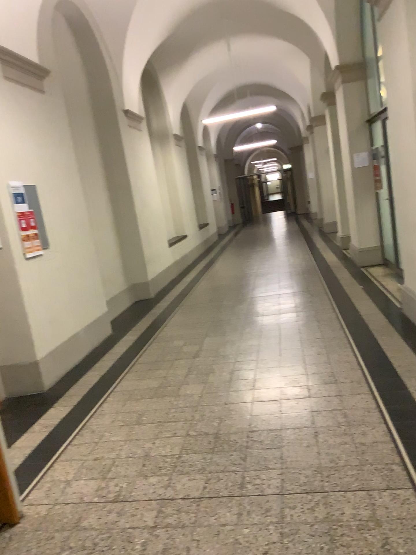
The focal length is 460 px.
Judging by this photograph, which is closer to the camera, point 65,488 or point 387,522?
point 387,522

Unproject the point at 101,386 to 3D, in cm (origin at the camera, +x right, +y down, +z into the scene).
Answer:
(-92, 100, 401)

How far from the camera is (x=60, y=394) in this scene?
156 inches

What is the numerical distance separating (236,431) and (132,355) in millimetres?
2050

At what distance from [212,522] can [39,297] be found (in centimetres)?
274

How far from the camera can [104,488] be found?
98.9 inches

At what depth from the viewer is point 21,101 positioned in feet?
13.8

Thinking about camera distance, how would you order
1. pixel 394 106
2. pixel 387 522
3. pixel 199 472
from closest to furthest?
pixel 387 522 < pixel 199 472 < pixel 394 106

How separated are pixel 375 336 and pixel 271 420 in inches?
55.2

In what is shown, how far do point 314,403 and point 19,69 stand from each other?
3.84 m

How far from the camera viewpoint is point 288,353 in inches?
160

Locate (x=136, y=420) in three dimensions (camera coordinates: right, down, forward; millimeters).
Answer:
(-498, 1053, 3248)

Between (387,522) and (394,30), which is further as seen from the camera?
(394,30)

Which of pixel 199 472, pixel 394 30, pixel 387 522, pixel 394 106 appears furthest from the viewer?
pixel 394 106

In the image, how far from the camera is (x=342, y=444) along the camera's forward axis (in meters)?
2.56

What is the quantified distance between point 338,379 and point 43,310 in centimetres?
265

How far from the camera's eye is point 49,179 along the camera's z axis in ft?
15.0

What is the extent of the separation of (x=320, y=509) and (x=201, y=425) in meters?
1.11

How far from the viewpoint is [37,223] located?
4223 mm

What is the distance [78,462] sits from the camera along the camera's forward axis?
282 centimetres

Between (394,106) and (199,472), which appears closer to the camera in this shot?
(199,472)

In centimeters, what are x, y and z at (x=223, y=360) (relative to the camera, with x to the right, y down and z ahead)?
(15, 80, 416)

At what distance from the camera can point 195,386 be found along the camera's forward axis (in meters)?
3.70
